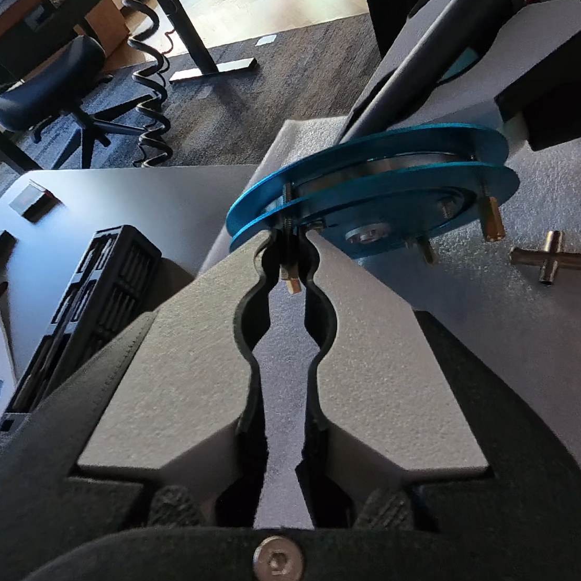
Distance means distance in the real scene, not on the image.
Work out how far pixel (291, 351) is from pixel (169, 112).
220cm
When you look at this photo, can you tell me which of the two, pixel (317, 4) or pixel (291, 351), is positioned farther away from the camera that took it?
pixel (317, 4)
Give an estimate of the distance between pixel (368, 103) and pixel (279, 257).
10cm
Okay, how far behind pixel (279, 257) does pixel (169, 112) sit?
198cm
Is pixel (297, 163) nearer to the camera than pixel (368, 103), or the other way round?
pixel (297, 163)
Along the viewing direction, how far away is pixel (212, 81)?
209cm
